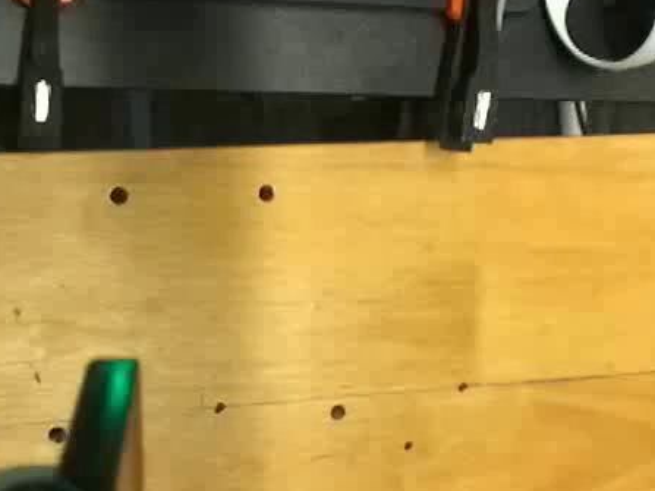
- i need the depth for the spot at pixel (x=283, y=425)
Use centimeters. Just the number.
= 62.4
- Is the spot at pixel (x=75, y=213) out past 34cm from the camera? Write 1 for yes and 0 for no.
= 1
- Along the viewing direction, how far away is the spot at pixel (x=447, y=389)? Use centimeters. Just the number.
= 65.4
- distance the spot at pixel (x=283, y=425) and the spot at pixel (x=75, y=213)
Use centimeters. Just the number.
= 17.1
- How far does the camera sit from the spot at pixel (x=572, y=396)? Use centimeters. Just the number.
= 67.7
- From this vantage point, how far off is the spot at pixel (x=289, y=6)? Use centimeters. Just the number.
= 63.6
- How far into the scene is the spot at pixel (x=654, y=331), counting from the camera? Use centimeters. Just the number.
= 69.2
